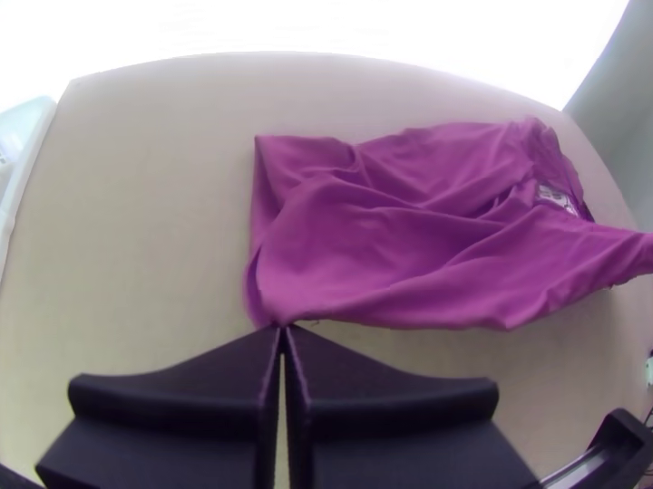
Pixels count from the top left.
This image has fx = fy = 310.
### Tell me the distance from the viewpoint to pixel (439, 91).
Somewhere near 46.0 cm.

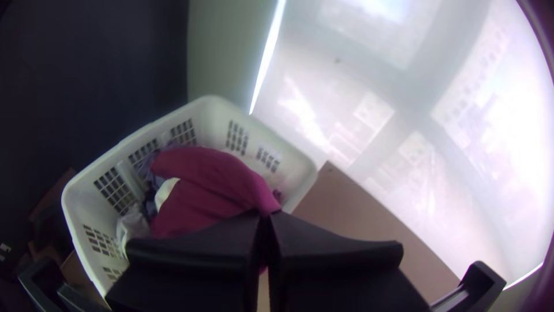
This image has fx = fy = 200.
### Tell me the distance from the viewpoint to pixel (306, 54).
Somewhere near 58.2 cm.

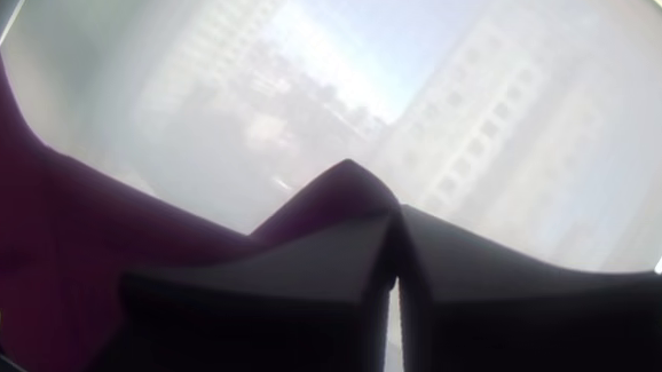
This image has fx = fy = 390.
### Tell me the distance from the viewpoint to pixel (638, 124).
Somewhere near 63.7 cm.

